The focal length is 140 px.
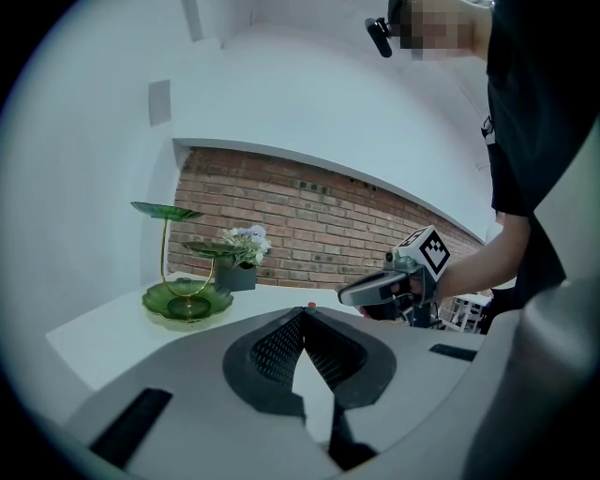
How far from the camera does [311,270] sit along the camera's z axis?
0.816m

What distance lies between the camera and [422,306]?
16.8 cm

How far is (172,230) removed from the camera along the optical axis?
629 mm

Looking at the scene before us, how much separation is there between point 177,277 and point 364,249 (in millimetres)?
1046

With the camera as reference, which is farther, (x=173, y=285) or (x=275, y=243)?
(x=275, y=243)

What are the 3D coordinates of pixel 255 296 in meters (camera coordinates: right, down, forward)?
(-0.174, 0.220, 0.503)

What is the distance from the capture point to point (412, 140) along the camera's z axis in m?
0.813

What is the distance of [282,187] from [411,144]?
1.049 metres

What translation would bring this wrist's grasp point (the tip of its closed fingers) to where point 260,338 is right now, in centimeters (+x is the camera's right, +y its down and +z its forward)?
(-2.8, -0.6, -5.2)

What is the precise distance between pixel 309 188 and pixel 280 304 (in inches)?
24.93

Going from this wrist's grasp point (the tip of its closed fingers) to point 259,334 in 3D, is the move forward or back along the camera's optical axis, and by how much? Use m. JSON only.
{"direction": "back", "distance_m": 0.047}

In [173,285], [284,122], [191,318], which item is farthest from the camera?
[284,122]

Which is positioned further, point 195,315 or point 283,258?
point 283,258

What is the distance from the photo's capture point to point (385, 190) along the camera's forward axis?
3.070 ft

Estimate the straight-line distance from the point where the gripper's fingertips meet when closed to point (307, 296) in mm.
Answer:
505

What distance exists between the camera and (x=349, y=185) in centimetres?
86.0

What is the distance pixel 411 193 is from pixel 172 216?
3.972 feet

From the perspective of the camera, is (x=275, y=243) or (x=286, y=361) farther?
(x=275, y=243)

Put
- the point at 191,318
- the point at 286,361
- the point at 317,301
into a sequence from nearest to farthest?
1. the point at 286,361
2. the point at 191,318
3. the point at 317,301

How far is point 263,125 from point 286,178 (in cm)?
30.8

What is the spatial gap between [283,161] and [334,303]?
784 millimetres

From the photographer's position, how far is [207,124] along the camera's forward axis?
516 millimetres

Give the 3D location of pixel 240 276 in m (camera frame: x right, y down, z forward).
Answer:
(-0.244, 0.149, 0.533)

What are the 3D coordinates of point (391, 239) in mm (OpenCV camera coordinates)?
(673, 4, 954)

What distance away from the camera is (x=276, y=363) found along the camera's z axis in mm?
64

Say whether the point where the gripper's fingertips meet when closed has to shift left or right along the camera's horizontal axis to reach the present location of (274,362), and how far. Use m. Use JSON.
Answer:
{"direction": "left", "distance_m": 0.023}

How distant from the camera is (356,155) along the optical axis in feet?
2.296
